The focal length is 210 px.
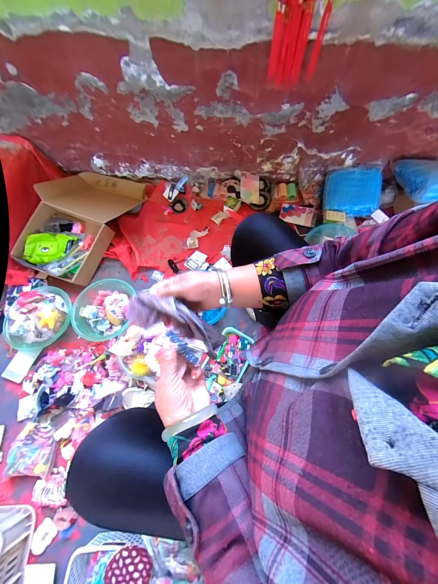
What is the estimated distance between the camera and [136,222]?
40.23 inches

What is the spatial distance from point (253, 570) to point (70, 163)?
1.531 metres

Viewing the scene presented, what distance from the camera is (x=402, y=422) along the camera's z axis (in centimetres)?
10.1

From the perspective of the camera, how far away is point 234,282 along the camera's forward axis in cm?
33.7

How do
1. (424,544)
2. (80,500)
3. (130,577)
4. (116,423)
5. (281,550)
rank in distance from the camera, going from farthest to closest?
(130,577) → (116,423) → (80,500) → (281,550) → (424,544)

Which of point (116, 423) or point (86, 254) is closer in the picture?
point (116, 423)

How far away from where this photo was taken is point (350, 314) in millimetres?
188

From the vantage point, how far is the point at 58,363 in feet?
2.536

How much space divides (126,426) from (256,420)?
0.715ft

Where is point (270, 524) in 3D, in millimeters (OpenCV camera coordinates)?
(42, 186, 170)

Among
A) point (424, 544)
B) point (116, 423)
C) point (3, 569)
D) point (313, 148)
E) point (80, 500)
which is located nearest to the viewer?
point (424, 544)

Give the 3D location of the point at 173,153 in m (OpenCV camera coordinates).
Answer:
(-0.209, -0.642, 0.994)

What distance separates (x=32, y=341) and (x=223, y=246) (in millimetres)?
799

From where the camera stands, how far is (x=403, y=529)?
3.87 inches

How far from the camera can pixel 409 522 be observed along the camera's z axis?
99 mm

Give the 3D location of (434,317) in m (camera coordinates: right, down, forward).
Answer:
(0.119, 0.014, 0.116)

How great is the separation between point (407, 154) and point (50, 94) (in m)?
1.436

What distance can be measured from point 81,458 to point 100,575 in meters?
0.492

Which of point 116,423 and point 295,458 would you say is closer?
point 295,458

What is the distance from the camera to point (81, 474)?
27.5cm

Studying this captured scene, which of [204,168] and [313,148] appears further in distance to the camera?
[204,168]

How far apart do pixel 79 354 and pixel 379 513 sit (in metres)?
0.922

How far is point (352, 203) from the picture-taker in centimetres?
90.7
